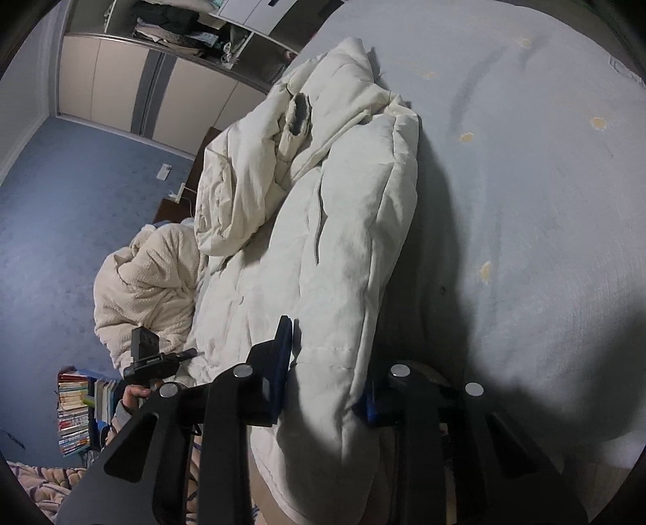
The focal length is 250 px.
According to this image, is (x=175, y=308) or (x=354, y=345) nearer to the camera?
(x=354, y=345)

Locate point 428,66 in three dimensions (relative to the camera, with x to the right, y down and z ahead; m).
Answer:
(0.107, -0.199, 0.174)

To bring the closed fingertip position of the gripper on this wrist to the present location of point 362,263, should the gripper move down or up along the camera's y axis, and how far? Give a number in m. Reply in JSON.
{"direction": "up", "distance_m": 0.037}

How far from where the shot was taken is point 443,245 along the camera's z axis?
0.449 ft

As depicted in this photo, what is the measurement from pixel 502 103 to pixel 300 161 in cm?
22.9

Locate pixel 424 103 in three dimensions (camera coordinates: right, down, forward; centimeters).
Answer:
(9.0, -14.2, 17.4)

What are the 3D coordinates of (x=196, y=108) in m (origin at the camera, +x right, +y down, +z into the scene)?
(-0.961, -1.179, 1.438)

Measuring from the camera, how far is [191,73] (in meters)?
1.163

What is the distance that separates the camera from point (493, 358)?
9.4cm

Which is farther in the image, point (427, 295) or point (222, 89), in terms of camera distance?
point (222, 89)

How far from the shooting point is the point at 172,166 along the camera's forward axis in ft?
5.827

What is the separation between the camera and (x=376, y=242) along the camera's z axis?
115 mm

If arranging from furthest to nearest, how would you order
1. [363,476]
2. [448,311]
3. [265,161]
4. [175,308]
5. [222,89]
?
[222,89] > [175,308] > [265,161] > [448,311] > [363,476]

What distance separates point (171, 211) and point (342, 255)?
1910 millimetres

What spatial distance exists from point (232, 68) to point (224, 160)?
1.585 metres

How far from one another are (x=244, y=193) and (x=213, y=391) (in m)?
0.291

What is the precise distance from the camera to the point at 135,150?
1578 millimetres

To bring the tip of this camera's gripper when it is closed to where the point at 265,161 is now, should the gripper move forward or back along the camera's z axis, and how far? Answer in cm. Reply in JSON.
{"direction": "forward", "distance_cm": 15.8}

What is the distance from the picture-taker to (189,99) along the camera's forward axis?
136.1cm

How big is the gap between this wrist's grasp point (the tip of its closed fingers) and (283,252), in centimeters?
13.0

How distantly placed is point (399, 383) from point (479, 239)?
0.306 feet

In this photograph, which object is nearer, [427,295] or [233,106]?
[427,295]

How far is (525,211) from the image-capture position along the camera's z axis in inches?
3.79

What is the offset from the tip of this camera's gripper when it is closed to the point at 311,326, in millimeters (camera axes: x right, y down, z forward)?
(-6, -10, -25)

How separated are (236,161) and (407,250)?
0.275 meters

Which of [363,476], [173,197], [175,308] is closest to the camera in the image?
[363,476]

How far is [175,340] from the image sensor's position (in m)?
0.792
